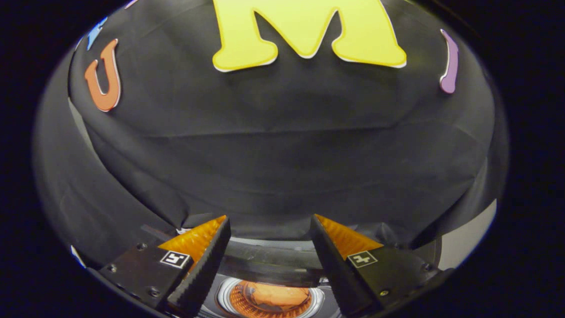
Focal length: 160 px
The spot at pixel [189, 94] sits 28 centimeters from the camera.
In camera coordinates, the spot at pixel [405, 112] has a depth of 27 centimeters.
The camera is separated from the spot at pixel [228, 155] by 42 centimeters.
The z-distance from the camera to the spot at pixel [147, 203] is 66 centimeters.
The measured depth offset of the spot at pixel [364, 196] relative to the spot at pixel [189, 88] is 28 centimeters.
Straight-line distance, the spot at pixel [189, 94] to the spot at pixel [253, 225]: 78 centimeters.
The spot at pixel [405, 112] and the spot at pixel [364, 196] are 39 centimeters apart.
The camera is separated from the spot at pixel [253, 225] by 80 centimeters.
